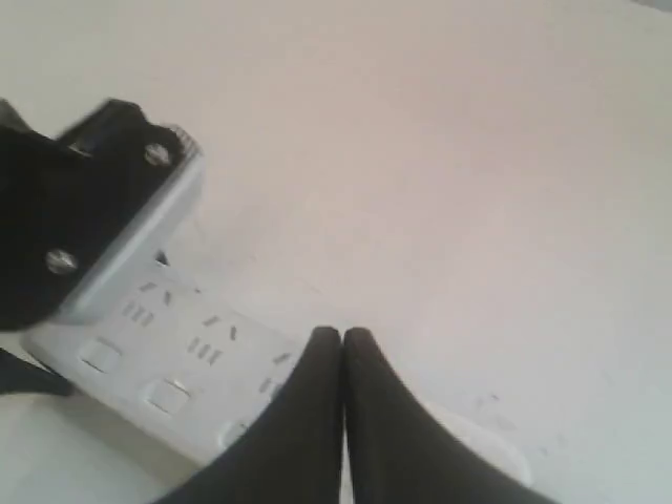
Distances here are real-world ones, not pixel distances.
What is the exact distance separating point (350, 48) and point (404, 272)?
22.0cm

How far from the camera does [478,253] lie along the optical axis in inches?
12.42

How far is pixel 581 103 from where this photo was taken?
39.5 cm

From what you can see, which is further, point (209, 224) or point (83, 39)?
point (83, 39)

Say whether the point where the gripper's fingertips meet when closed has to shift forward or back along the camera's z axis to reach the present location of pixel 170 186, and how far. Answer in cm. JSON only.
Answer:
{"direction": "forward", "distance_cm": 5.4}

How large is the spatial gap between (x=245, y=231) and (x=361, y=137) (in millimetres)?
113

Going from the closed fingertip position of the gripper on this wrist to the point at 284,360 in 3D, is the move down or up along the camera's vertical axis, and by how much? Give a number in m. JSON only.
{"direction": "down", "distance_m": 0.031}

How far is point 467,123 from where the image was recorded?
0.383 m

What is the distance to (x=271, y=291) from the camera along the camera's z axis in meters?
0.302

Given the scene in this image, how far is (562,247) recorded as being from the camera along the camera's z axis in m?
0.318

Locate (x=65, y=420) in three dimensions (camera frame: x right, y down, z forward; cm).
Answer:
(-13.4, 9.6, 26.0)

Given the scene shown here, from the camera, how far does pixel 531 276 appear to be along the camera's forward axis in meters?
0.306

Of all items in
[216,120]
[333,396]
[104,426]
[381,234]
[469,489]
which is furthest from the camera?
[216,120]

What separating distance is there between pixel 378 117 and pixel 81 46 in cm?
26.4

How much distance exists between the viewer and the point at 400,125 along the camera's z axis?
0.382 metres

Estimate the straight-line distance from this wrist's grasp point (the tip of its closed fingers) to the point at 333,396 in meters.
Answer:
0.023

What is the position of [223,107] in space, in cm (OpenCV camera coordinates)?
(-8.5, -9.1, 39.5)

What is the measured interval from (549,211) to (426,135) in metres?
0.100

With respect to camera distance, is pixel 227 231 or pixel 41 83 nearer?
pixel 227 231

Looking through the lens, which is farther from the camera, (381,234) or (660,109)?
(660,109)

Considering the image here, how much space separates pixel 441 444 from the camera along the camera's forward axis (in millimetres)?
74

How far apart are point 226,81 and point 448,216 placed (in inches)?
8.24

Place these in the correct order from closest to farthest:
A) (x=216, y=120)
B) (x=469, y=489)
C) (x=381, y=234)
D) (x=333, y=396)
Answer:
(x=469, y=489), (x=333, y=396), (x=381, y=234), (x=216, y=120)

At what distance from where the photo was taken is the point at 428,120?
386 millimetres

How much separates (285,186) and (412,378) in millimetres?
151

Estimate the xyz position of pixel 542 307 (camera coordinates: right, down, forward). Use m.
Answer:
(0.117, 0.045, 0.294)

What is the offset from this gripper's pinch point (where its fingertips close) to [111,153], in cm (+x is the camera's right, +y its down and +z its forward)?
(-7.1, -5.5, 4.7)
